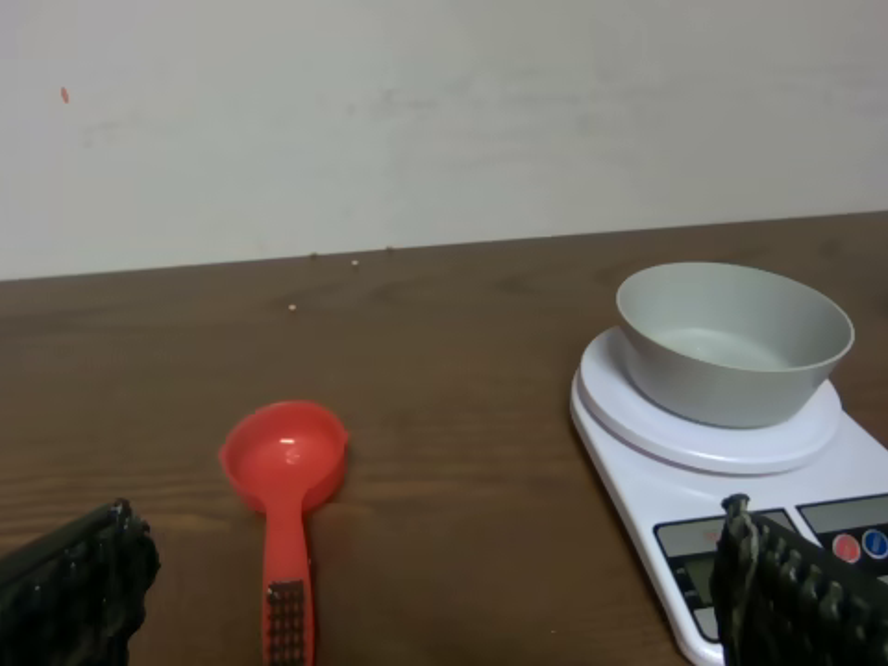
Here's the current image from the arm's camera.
Operator: Please report the distance between the fingertips and the scale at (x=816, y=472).
Robot: 288mm
Operator: Work out how far left or right the bowl at (x=739, y=335) is from the claw.
Robot: 189mm to the right
Operator: how far is the hand from the scoop at (x=282, y=454) at the finger tips
Robot: 262mm
Operator: remaining end effector advance to the bowl at (x=739, y=335)?
Robot: 265mm
